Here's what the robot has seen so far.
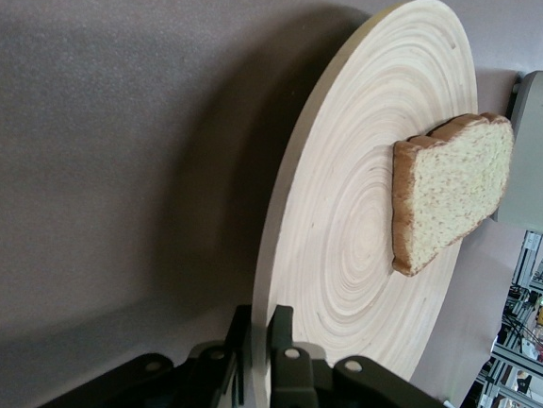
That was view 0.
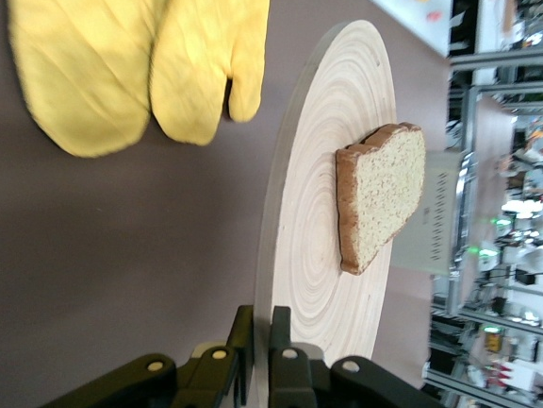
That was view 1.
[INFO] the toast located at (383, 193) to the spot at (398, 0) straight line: 66.4 centimeters
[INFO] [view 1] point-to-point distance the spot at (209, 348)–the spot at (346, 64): 18.0 centimeters
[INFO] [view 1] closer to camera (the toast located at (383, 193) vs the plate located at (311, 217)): the plate
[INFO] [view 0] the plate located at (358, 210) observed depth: 23.2 centimeters
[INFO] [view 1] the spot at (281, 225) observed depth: 14.8 centimeters
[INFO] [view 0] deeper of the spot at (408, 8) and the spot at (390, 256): the spot at (390, 256)
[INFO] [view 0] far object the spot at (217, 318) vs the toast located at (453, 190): the toast located at (453, 190)
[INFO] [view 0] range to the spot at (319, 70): 19.6 centimeters
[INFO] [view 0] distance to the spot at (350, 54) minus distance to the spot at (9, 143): 4.8 centimeters
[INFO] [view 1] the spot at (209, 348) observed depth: 12.3 centimeters
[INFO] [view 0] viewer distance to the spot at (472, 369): 99.8 centimeters
